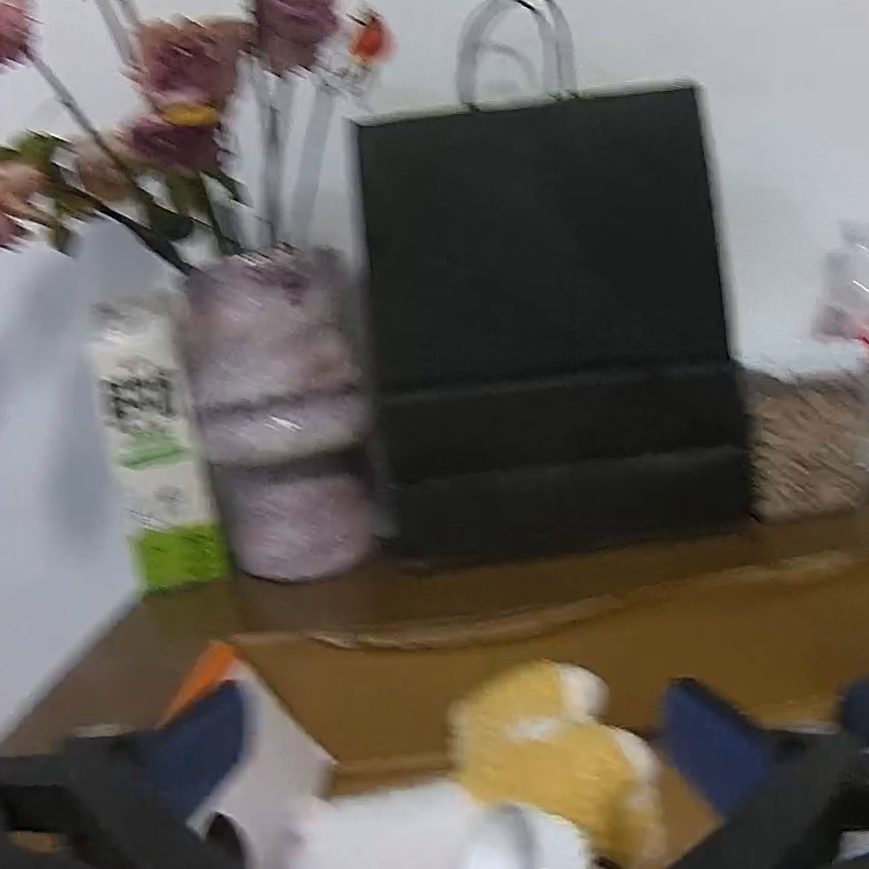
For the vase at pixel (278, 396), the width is 0.12 m.
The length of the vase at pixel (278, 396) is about 0.24 m.
